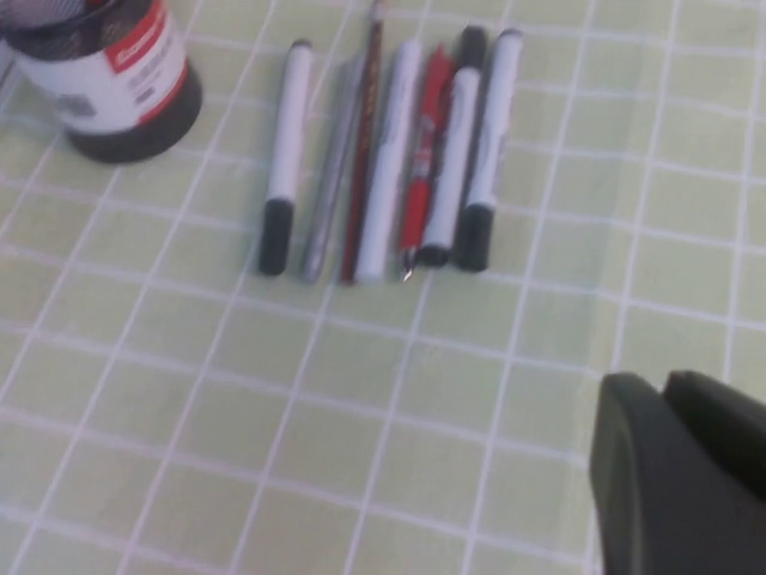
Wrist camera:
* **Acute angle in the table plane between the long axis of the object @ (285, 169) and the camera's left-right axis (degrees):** 86
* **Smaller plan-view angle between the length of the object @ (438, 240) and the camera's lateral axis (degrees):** 79
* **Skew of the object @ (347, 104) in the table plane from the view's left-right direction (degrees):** 81
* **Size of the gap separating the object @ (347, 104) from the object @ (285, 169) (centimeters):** 0.9
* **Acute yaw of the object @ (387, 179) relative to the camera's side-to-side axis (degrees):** 81
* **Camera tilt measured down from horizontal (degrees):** 63
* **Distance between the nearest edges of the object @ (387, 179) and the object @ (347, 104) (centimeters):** 1.9
